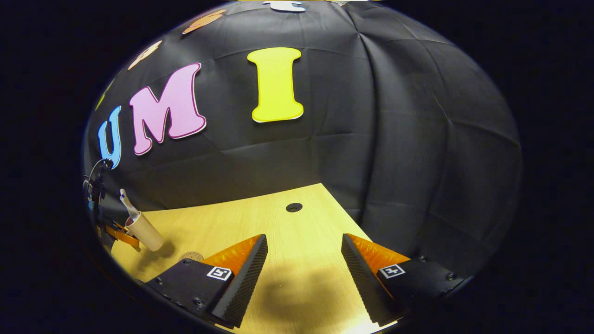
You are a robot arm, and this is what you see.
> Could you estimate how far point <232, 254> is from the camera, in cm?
~9.7 cm.
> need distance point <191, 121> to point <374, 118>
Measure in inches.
~25.1 in.
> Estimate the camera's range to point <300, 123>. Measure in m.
~0.478 m.
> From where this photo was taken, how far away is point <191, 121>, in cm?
~37.6 cm.
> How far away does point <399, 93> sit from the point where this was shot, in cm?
~35.2 cm.
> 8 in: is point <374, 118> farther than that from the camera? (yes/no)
Yes.
